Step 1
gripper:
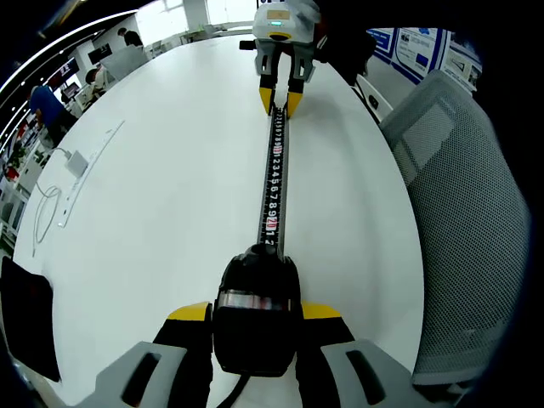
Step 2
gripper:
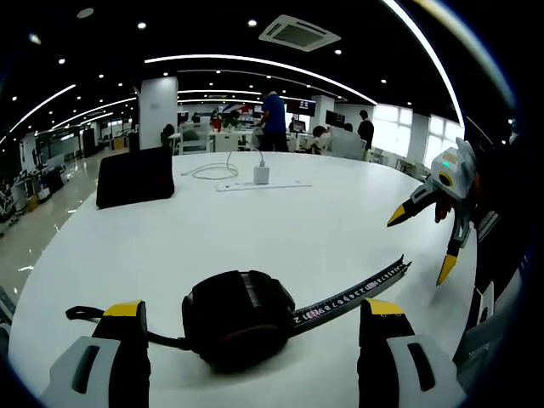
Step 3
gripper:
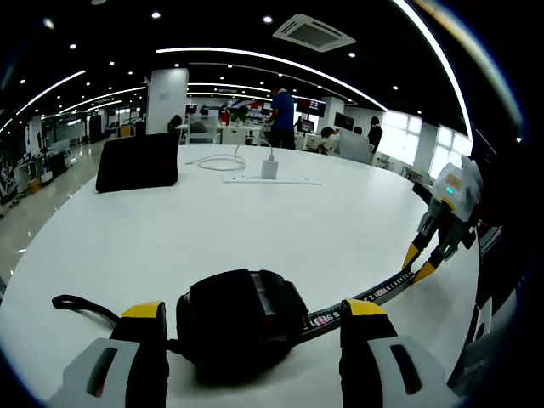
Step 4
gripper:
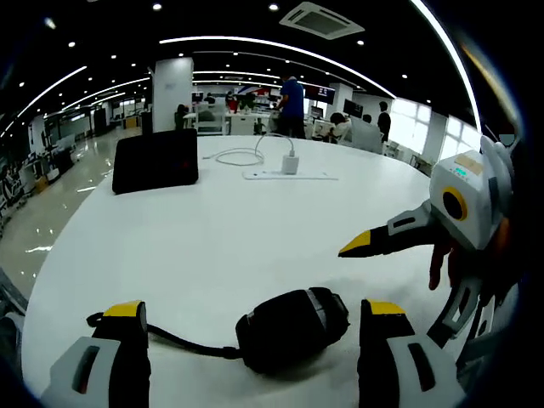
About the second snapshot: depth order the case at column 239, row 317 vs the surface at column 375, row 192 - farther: surface at column 375, row 192
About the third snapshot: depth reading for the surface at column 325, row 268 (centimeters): 22.5
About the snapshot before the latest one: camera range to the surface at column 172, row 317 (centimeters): 13.8
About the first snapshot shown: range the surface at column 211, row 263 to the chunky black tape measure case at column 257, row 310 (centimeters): 10.8
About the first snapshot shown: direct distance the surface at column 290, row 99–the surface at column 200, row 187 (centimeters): 18.4
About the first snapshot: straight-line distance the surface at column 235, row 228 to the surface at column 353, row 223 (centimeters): 12.7
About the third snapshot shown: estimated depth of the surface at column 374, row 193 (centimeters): 58.5
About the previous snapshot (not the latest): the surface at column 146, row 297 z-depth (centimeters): 14.8
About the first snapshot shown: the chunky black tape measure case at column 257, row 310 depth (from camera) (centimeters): 7.1
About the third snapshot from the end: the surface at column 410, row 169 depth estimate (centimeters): 347.9
